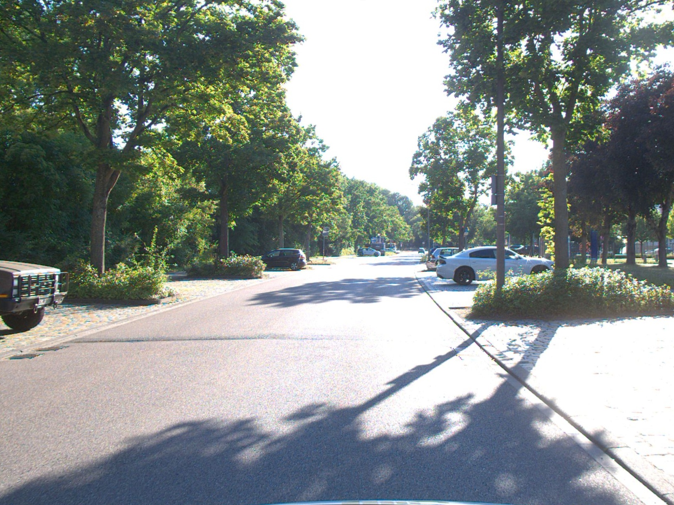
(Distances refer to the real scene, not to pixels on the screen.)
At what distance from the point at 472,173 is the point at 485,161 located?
138 cm

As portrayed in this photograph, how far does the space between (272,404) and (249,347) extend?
4.27m

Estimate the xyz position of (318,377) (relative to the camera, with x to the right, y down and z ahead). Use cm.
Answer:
(-23, 145, 827)

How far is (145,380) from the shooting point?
8.31m

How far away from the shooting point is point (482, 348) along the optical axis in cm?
1120

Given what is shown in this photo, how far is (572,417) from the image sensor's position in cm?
631

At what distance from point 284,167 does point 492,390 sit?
91.8 ft

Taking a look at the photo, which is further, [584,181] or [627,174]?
[584,181]

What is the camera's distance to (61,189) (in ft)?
88.2

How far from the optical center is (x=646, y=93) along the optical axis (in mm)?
38217

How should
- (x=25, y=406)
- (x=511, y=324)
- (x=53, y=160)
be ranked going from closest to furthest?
1. (x=25, y=406)
2. (x=511, y=324)
3. (x=53, y=160)

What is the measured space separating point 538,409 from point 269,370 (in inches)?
143

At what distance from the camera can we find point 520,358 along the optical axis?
31.6 ft

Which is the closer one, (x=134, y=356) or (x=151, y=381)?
(x=151, y=381)

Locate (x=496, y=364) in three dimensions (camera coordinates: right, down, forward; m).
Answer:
(2.24, 1.50, 9.53)

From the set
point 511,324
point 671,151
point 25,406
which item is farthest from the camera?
point 671,151

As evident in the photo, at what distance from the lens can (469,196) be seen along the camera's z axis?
145 feet

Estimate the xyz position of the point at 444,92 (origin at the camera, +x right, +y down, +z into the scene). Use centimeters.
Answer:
(254, -360, 1593)

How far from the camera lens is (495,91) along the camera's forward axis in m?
16.2

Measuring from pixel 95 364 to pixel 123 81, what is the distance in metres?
8.09

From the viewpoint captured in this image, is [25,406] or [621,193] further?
[621,193]

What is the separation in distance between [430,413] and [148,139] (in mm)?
16314

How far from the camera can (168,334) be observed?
13161 millimetres
